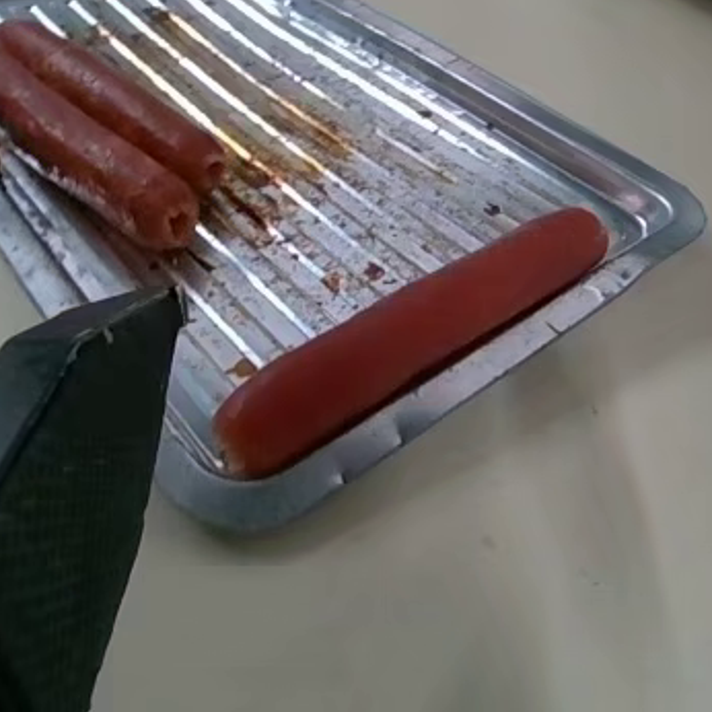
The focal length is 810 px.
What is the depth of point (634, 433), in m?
0.16
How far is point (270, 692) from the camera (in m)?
0.11
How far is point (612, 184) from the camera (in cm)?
20.9
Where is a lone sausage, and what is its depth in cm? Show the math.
Position in the image: (400, 328)
Endpoints: (385, 297), (433, 376)
Size in pixels = sqrt((433 - 385)^2 + (376 - 297)^2) = 92 px
Actual size: about 1.7 cm
Distance from the camera = focal length * actual size / size in pixels = 810 * 1.7 / 92 = 15.0 cm
